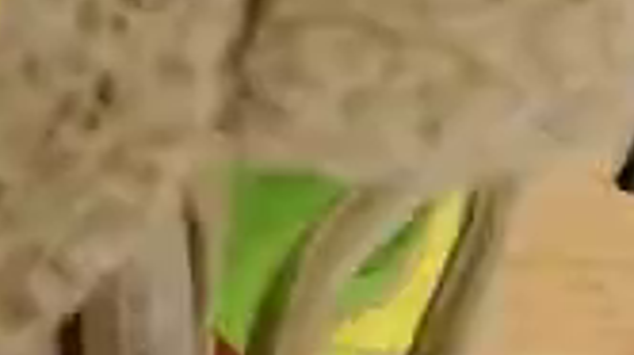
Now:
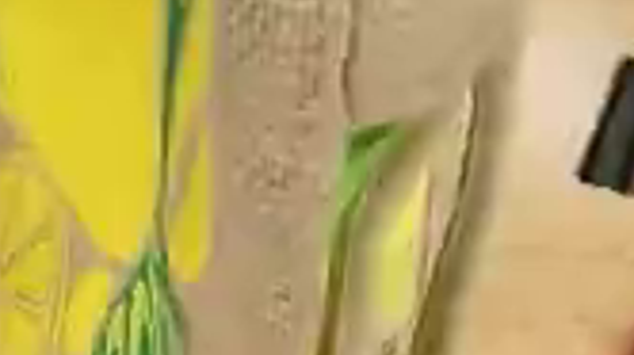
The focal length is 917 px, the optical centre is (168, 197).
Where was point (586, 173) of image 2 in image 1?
[627, 179]
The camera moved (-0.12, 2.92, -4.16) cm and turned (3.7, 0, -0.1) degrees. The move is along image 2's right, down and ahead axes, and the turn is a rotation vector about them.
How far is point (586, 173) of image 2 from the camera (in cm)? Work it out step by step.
In image 1: (627, 179)
Lens distortion: small
Without the rotation = (627, 179) rotated by (-3.7, 0, 0.1) degrees = (627, 239)
Disparity in y = 239 − 173 = 66 px
Pixels from centre = 239 − 197 = 42 px
Depth = (focal length × move down − pixels from centre × move ahead) ÷ disparity = (917 × 2.92 − 42 × (-4.16)) ÷ 66 = (2677.64 − (-174.72)) ÷ 66 = 2852.36 ÷ 66 = 43.2 cm
